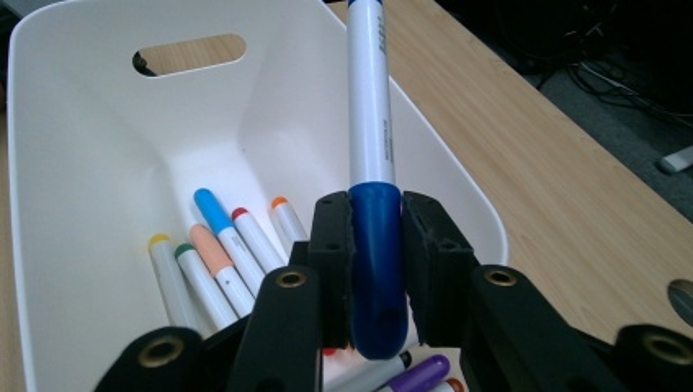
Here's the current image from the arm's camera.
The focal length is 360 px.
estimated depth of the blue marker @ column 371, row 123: 102 millimeters
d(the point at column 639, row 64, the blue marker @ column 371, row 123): 2306 millimeters
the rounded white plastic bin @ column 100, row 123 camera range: 256 millimeters
